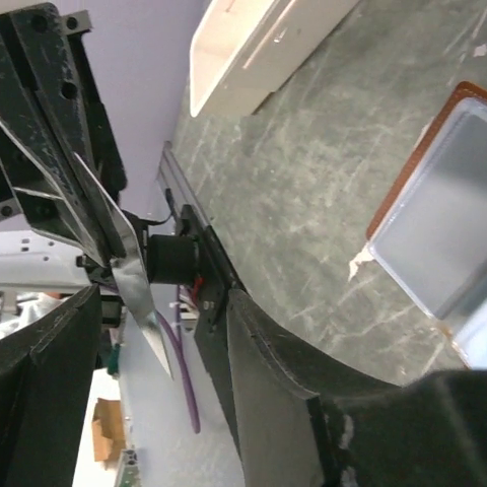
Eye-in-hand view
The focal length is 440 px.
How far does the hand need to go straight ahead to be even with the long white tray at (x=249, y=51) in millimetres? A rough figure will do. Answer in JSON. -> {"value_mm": 266}
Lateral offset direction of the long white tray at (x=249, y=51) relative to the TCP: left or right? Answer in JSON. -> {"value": "right"}
